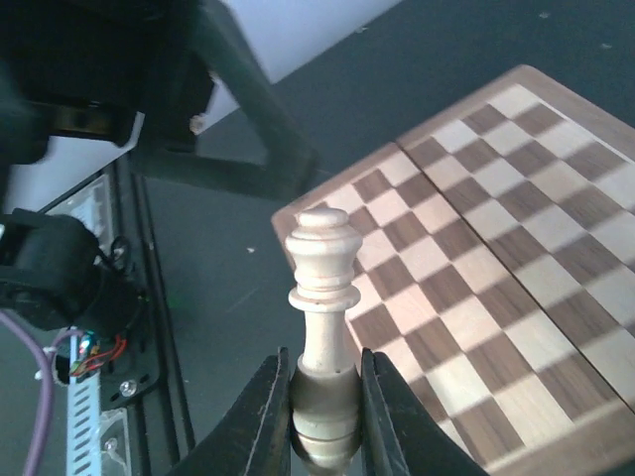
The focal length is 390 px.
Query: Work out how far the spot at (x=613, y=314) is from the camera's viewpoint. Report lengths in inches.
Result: 9.3
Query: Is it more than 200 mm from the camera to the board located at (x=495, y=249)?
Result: Yes.
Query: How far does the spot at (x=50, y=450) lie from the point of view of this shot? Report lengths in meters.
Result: 0.379
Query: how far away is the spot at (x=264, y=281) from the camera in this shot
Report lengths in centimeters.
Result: 38.4
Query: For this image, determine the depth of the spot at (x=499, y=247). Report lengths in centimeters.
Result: 28.4
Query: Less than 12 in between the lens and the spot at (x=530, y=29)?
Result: No.
